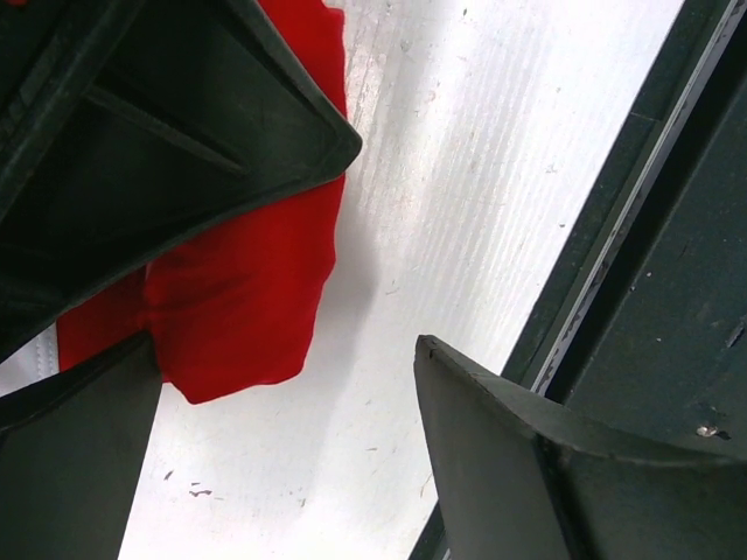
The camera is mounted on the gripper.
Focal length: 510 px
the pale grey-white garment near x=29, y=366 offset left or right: 3.4in to the left.
